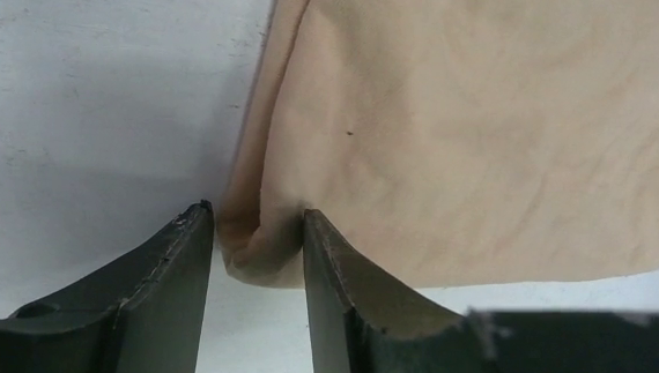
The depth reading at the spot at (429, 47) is 0.157 meters.
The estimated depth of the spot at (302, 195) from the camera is 0.154 meters.
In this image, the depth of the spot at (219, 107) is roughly 0.137 meters.
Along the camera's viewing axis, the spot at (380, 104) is 0.156 meters out.
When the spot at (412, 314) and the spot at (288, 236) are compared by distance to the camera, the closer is the spot at (412, 314).
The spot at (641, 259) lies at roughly 0.277 meters from the camera.
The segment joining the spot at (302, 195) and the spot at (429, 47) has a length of 0.060 meters.
